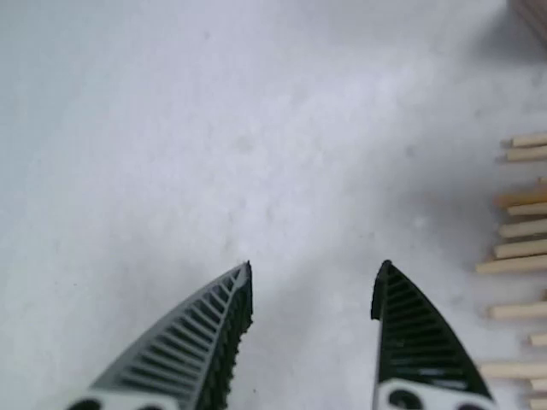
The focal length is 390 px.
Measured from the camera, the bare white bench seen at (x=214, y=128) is 22.2 centimeters away.
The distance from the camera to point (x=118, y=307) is 20.2 centimeters.
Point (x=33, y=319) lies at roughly 21.6 centimeters from the camera.
